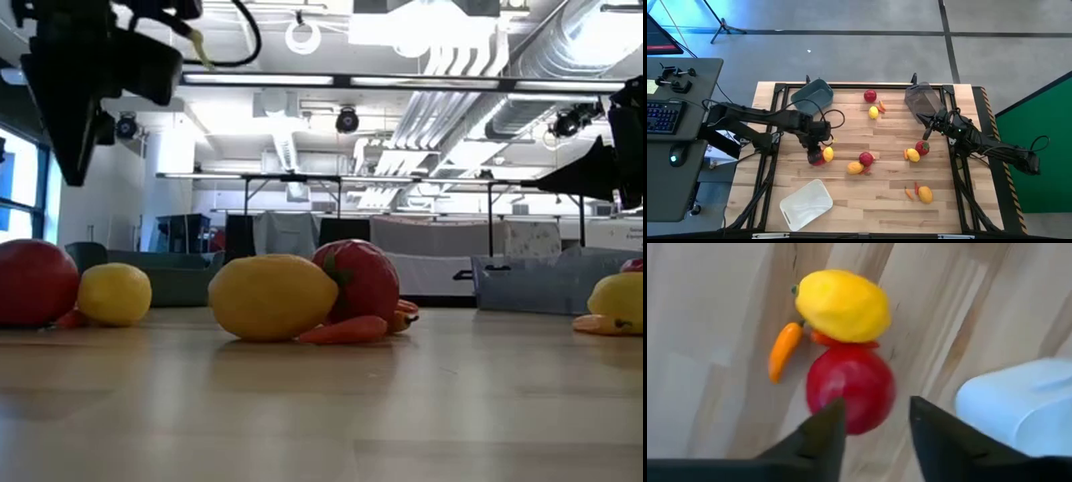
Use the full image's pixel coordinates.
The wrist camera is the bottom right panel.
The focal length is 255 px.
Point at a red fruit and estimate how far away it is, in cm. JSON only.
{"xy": [850, 390], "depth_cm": 17.0}
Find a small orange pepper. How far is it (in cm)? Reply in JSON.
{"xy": [784, 351], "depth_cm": 19.4}
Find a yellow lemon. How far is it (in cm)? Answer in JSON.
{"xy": [842, 304], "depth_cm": 16.2}
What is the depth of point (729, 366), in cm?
20.1
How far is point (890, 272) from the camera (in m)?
0.206
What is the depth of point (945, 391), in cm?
24.8
